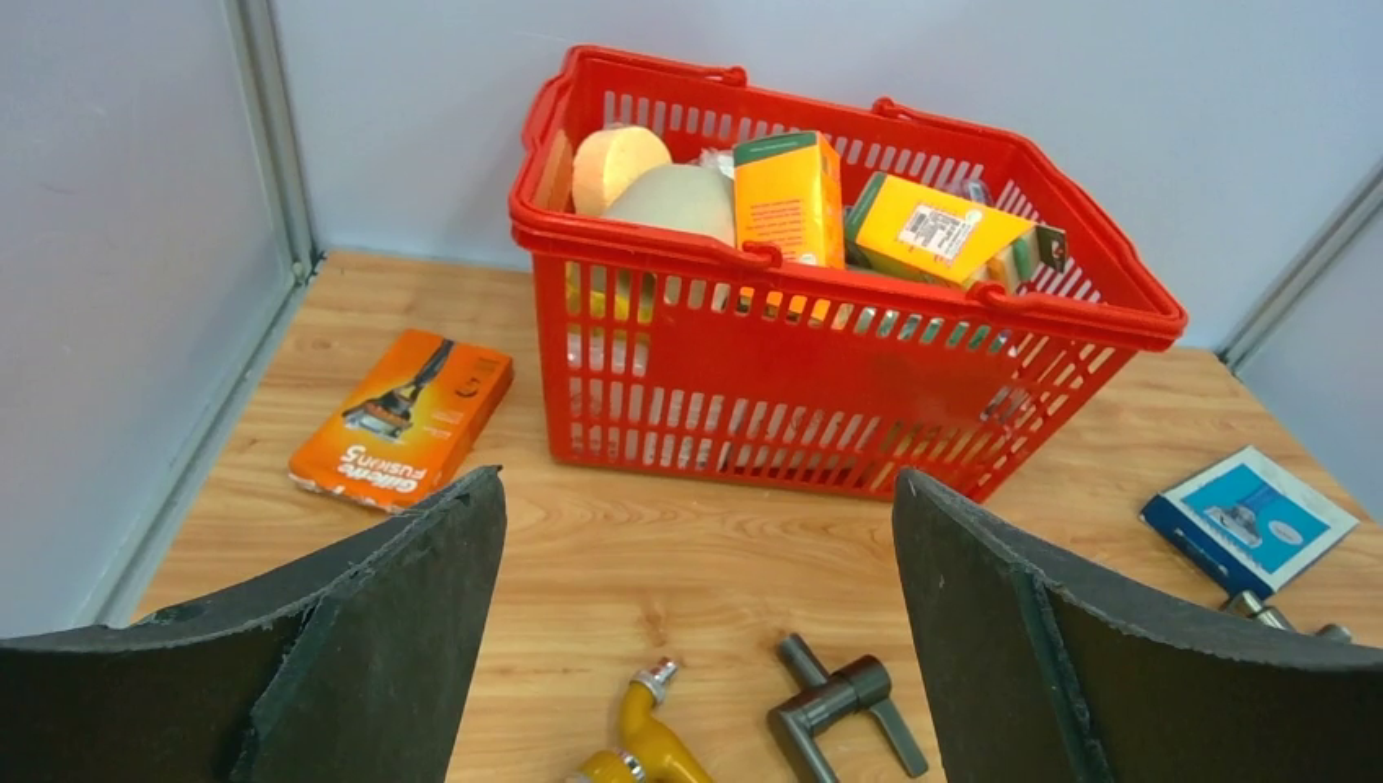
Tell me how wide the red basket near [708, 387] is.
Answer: 0.415 meters.
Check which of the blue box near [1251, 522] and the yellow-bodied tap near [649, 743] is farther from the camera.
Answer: The blue box.
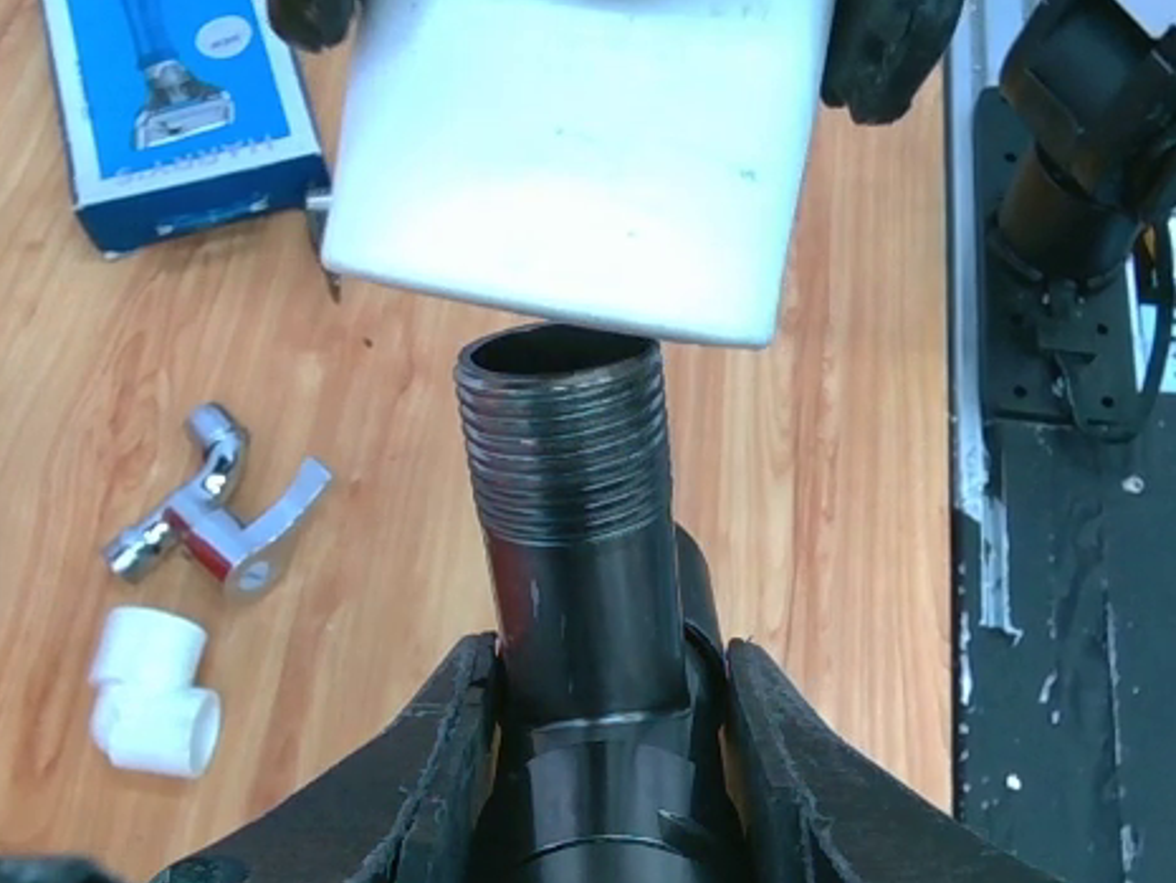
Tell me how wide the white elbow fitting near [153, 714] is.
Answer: 0.042 meters.
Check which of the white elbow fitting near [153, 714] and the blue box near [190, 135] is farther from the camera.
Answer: The blue box.
